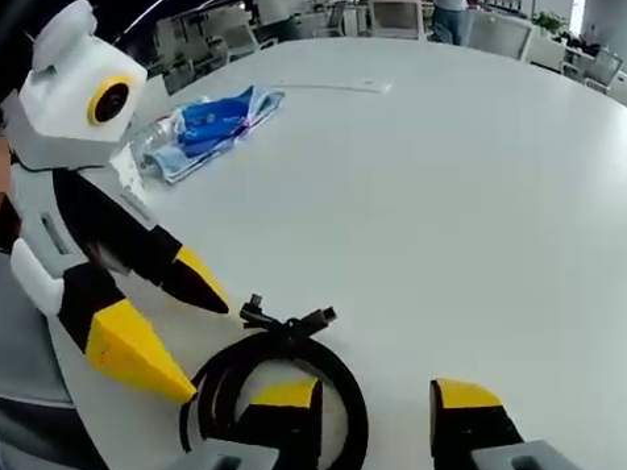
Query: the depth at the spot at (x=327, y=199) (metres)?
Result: 0.240 m
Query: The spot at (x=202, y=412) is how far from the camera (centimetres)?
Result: 12.7 cm
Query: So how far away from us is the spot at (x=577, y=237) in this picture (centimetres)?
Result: 15.7 cm
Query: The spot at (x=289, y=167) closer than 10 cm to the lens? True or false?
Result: false
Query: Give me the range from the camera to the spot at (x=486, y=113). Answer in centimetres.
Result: 31.2 cm
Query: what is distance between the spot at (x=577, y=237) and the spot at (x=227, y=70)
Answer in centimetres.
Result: 100.8 cm
